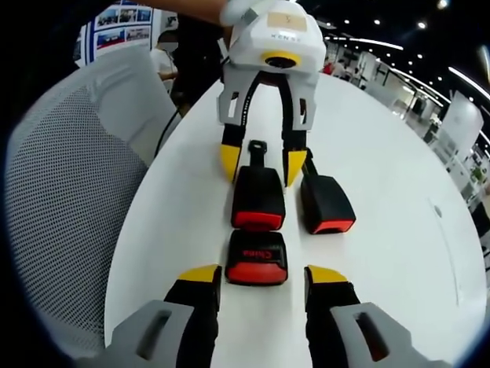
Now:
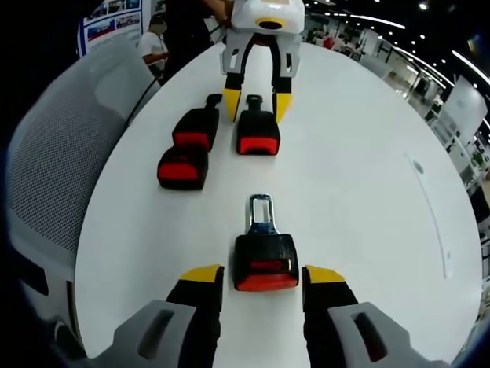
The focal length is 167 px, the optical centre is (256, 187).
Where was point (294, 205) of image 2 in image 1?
[362, 280]
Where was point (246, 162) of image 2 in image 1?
[316, 239]
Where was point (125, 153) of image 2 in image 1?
[150, 214]
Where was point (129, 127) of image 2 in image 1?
[150, 172]
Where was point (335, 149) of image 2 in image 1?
[383, 210]
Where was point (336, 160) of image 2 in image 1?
[385, 223]
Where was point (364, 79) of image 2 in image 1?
[378, 112]
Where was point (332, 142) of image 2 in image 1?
[379, 203]
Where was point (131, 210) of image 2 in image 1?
hidden
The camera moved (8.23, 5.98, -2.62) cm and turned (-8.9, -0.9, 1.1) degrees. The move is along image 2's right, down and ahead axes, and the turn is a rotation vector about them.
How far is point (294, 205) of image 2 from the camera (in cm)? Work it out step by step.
Match in image 1: (362, 280)
Lens distortion: too large to triangulate
Depth ≈ 17.7 cm
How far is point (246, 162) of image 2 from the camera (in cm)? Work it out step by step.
Match in image 1: (316, 239)
Lens distortion: small
Corrected for the turn = (316, 239) rotated by (8.9, 0.9, -1.1) degrees = (318, 211)
Parallax in x = 318 − 246 = 72 px
Pixels from centre = 318 − 256 = 62 px
Depth = (focal length × move right − pixels from centre × move ahead) / parallax = (167 × 8.23 − 62 × (-2.62)) / 72 = (1374.41 − (-162.44)) / 72 = 1536.85 / 72 = 21.3 cm
